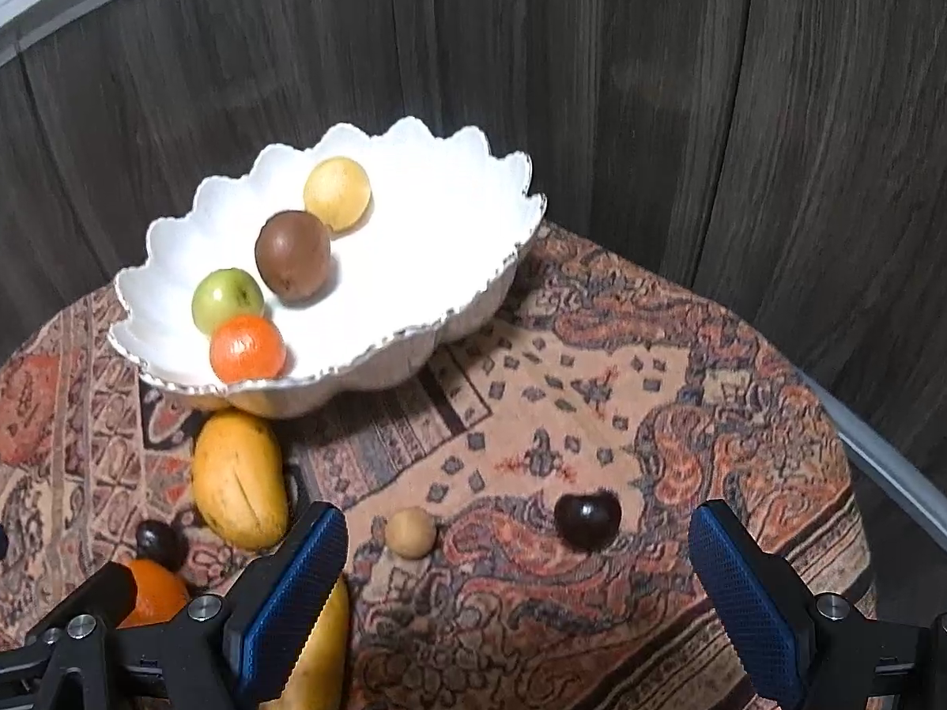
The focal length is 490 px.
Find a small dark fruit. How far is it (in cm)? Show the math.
Pixel: (586, 519)
Edges: (556, 526), (620, 518)
Size in pixels = √((620 - 556)² + (526 - 518)²) = 64 px
Real size ≈ 2.7 cm
Distance = focal length × real size / size in pixels = 490 × 2.7 / 64 = 20.7 cm
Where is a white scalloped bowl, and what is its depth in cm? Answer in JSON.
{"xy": [428, 266], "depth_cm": 32.3}
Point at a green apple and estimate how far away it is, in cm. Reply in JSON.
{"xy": [231, 292], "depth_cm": 25.5}
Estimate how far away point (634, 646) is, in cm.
17.1
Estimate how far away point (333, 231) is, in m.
0.344
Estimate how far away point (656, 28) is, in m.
0.263
